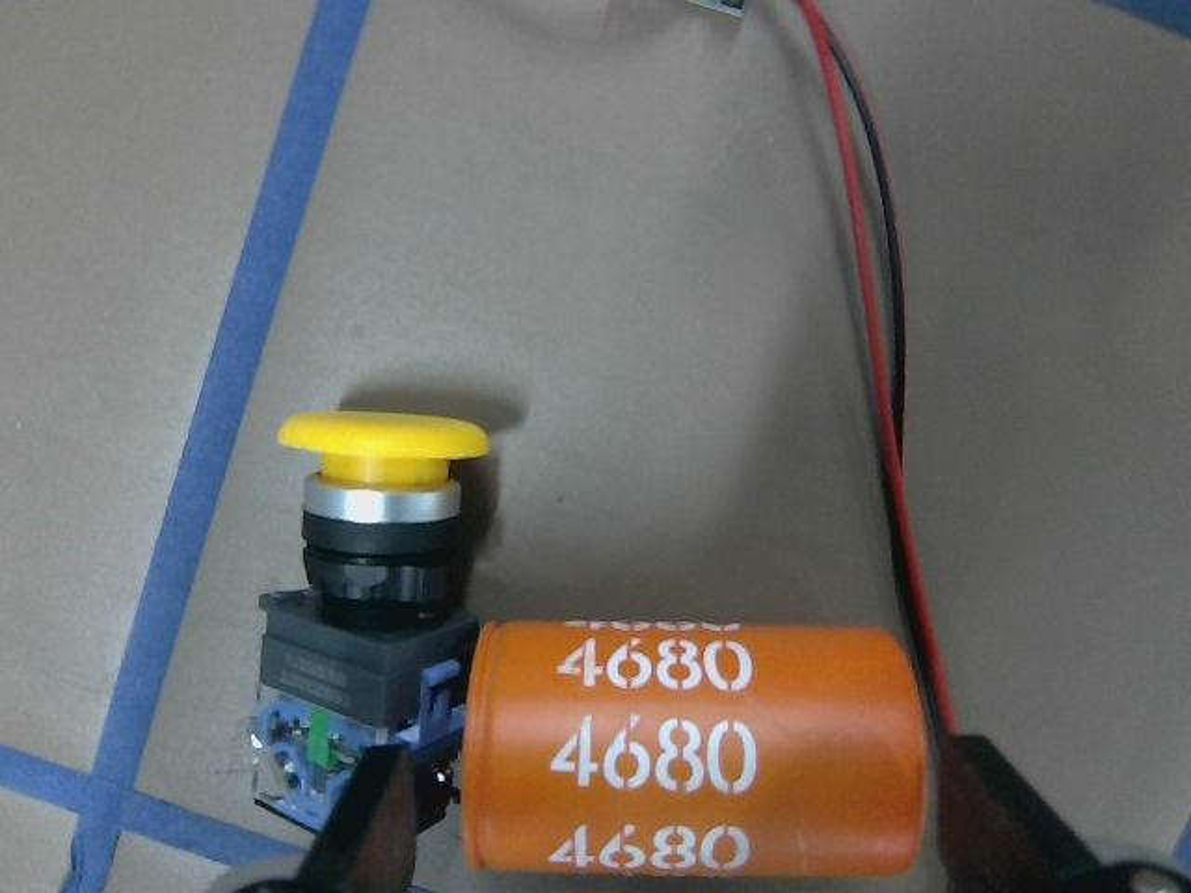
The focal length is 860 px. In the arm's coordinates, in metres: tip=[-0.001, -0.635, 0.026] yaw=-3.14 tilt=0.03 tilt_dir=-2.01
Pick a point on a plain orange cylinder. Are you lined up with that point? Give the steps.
Plain orange cylinder: at (635, 748)
Going straight down, the gripper lands at: (667, 759)
Offset right in the image ≈ -0.006 m
Offset up in the image ≈ 0.008 m
Image right, in the arm's axes = (cos(yaw), sin(yaw)) = (cos(-3.14), sin(-3.14)) = (-1.000, -0.002)
Image up, in the arm's axes = (-sin(yaw), cos(yaw)) = (0.002, -1.000)
Move = offset right * image right + offset up * image up = -0.006 * (-1.000, -0.002) + 0.008 * (0.002, -1.000) = (0.006, -0.008) m
Goal = tip + move = (-0.001, -0.635) + (0.006, -0.008) = (0.005, -0.643) m
Length of the move = sqrt(0.006^2 + (-0.008)^2) = 0.010 m
Lined up (within 0.02 m)? 0.010 < 0.02, so yes
